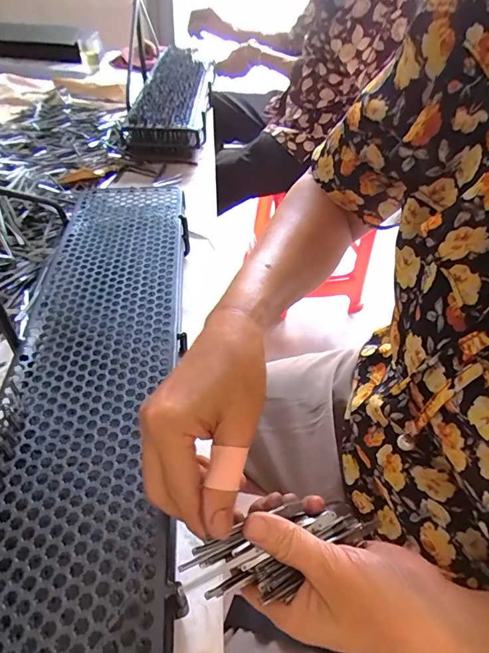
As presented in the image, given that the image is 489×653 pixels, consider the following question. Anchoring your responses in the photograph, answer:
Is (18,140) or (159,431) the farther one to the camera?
(18,140)

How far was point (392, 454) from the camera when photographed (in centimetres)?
32.7

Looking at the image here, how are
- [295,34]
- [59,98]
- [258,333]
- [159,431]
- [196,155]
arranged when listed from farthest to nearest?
[295,34] > [59,98] > [196,155] > [258,333] > [159,431]

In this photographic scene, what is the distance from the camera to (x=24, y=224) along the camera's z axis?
0.58 meters

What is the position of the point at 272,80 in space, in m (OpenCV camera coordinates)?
(0.083, -0.740, 1.217)

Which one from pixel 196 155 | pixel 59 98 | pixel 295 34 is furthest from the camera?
pixel 295 34

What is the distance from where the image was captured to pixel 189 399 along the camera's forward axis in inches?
8.78

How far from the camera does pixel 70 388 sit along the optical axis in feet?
1.11

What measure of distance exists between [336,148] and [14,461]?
34.7 cm

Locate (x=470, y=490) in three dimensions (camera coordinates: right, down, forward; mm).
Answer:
(134, 97, 241)

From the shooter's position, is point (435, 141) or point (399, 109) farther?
point (399, 109)

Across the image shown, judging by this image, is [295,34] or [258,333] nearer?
[258,333]

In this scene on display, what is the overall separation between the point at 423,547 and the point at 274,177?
981mm

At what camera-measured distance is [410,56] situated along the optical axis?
0.25m

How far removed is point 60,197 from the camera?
0.65m

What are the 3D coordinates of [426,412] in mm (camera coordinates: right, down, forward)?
(117, 55, 261)

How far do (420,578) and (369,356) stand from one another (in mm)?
219

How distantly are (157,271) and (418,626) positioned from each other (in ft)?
1.25

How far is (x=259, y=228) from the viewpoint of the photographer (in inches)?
60.34

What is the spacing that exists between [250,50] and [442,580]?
1.14 m

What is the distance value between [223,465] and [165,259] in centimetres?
29.9

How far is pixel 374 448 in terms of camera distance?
34.8cm

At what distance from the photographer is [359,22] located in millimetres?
819
